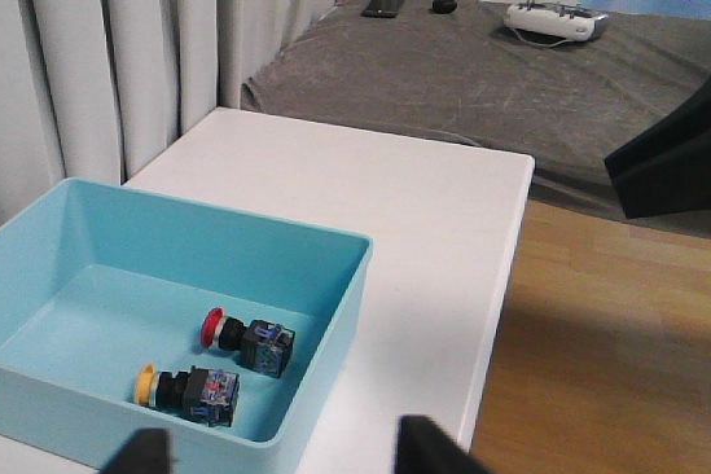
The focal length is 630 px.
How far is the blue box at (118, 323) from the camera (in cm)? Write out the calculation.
True size ≈ 23.1 cm
Opposite edges: (71, 457), (163, 197)
Apparent size = √((163 - 71)² + (457 - 197)²) = 276 px
Depth = focal length · true size / apparent size = 630 · 23.1 / 276 = 52.7 cm
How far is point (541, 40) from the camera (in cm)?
111.5
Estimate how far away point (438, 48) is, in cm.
107.5
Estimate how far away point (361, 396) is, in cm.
51.8
